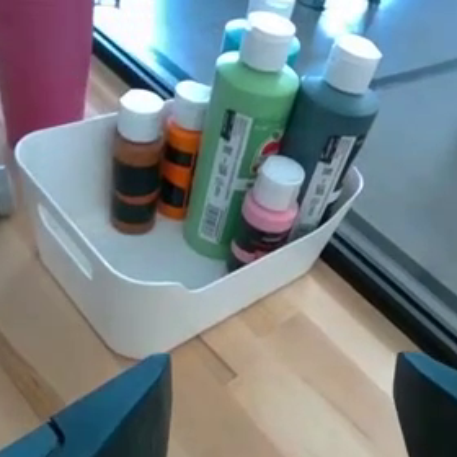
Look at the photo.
Query: Is the brown bottle seen at [137, 141] nearer to the camera than the white tray seen at [152, 292], or the other way round?
Result: white tray
Query: what is distance of the green bottle seen at [257, 82] to the camera
I need it in inches. No need to be exact. Leave out the unit.
Result: 11
Query: Quick check: width of the brown bottle seen at [137, 141] in inches? No need to be exact. Leave out the unit.
Result: 1
Query: how long the brown bottle seen at [137, 141] in real life
I need it in inches. No need to be exact. Leave out the unit.
Result: 4
